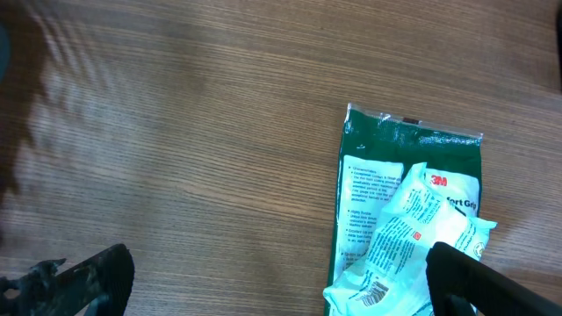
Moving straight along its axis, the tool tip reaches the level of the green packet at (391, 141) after 16.0 cm.
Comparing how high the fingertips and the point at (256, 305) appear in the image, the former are higher.
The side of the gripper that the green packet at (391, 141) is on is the right.
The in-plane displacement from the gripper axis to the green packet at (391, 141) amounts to 9.6 cm to the right and 2.4 cm down.
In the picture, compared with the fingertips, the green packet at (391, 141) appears higher.
